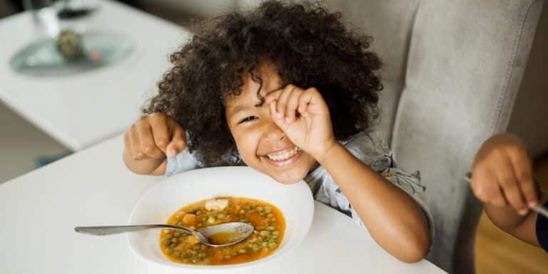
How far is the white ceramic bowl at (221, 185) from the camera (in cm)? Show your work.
Opposite edges: (128, 218), (313, 217)
Real size: about 32.3 cm
Size in pixels = sqrt((313 - 128)^2 + (218 - 217)^2) = 185 px
Focal length: about 520 px
Depth = focal length * real size / size in pixels = 520 * 32.3 / 185 = 90.8 cm
